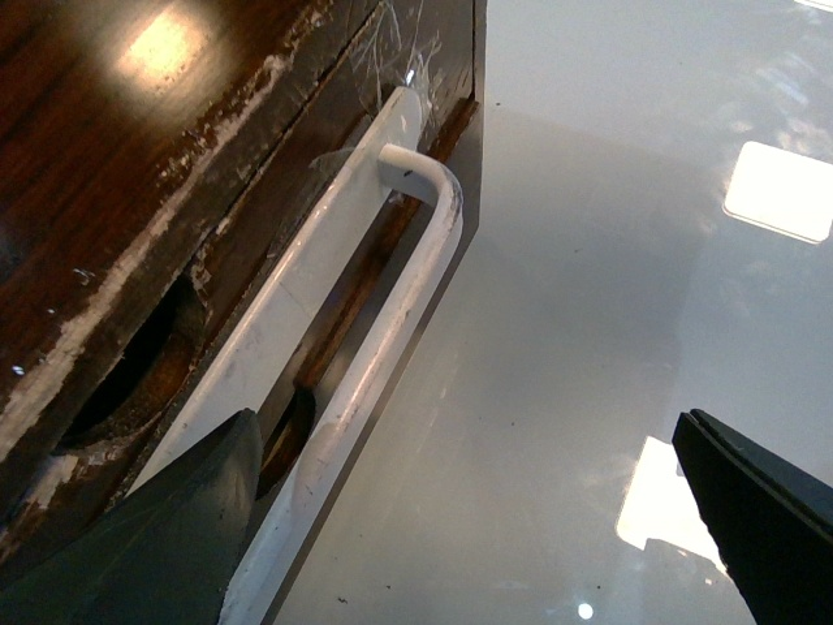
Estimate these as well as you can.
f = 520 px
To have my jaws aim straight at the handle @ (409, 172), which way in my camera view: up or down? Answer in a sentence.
To line up on the handle @ (409, 172), the camera view shows the gripper should go up.

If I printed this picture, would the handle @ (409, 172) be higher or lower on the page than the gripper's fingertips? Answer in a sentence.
In the picture, the handle @ (409, 172) appears higher than the gripper's fingertips.

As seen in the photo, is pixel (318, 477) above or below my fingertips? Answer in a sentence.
In the photo, pixel (318, 477) is below the fingertips.

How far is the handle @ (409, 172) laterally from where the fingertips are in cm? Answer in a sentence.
The lateral shift required before the jaws line up with the handle @ (409, 172) is 1.2 cm left.

